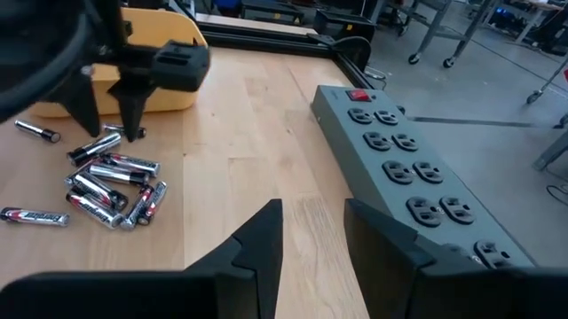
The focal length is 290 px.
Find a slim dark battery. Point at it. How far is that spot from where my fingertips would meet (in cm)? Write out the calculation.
Where the fingertips would meet: at (314, 210), depth ≈ 10.9 cm
Slim dark battery: at (140, 204), depth ≈ 24.2 cm
Forward = object depth − fingertip depth = 24.2 − 10.9 = 13.3 cm
Right of the fingertips ≈ -13.4 cm
Down from the fingertips ≈ 1.8 cm
Distance = √(forward² + right² + down²) = √(13.3² + (-13.4)² + 1.8²) = 19.0 cm
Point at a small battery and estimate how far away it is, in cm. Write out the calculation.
Pixel: (51, 136)
Edges: (14, 121), (59, 139)
Size in pixels = √((59 − 14)² + (139 − 121)²) = 48 px
True size ≈ 4.7 cm
Depth = focal length × true size ÷ size in pixels = 290 × 4.7 ÷ 48 = 28.4 cm
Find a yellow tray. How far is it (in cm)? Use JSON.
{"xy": [161, 26], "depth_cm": 40.5}
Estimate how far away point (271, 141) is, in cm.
35.5
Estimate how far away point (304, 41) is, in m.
0.61
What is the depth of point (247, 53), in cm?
53.4
